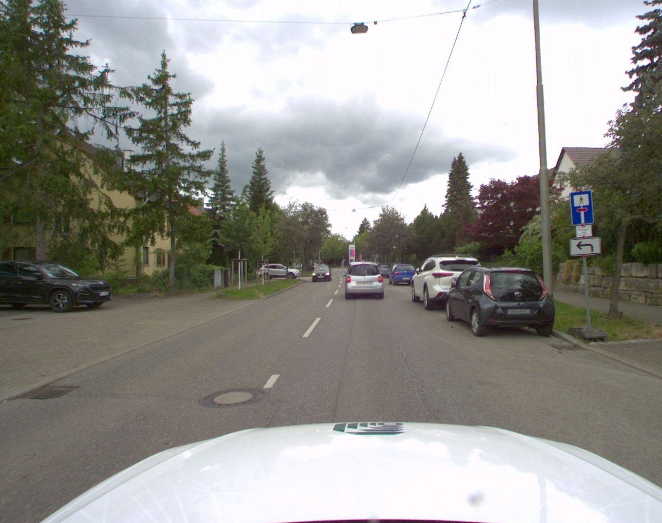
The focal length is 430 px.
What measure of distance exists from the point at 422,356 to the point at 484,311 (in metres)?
2.23

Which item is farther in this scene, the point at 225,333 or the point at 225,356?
the point at 225,333

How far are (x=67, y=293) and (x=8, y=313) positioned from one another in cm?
196

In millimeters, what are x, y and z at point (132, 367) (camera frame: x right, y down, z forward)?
(-3242, 1722, 7336)

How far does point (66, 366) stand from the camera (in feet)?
24.5

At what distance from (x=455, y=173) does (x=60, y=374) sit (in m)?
60.9

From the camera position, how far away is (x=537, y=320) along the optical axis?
27.3 feet

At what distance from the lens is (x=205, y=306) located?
17330 mm

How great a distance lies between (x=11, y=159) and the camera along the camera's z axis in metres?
17.9

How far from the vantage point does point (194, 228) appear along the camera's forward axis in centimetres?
2171

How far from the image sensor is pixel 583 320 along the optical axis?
935cm

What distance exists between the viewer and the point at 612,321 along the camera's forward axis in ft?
29.9

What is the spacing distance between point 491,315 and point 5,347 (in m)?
9.71

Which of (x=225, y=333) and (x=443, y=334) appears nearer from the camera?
(x=443, y=334)

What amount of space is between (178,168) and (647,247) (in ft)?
63.0

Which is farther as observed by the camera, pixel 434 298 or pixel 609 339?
pixel 434 298

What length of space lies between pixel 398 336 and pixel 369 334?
2.07 feet

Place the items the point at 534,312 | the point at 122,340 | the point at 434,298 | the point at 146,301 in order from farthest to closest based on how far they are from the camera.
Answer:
the point at 146,301
the point at 434,298
the point at 122,340
the point at 534,312

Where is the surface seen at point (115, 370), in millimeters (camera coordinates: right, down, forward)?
(-3431, 1724, 7150)

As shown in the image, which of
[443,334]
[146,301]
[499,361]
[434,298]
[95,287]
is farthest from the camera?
[146,301]

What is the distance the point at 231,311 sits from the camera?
1559 cm

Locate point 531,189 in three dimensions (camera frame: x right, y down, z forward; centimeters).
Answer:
(1215, -427, 2476)

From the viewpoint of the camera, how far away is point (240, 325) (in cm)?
1172
